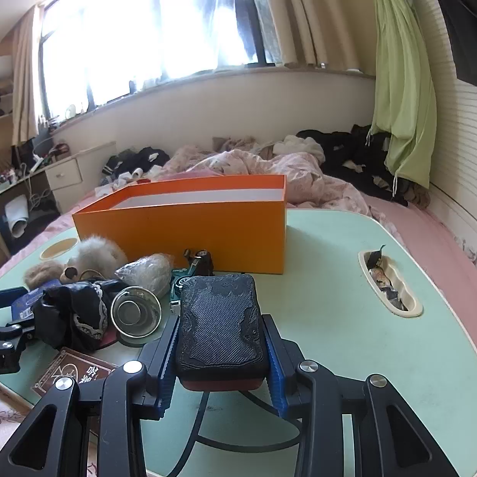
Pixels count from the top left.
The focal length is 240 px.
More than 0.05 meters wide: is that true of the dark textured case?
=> no
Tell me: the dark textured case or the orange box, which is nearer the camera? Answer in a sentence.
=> That would be the dark textured case.
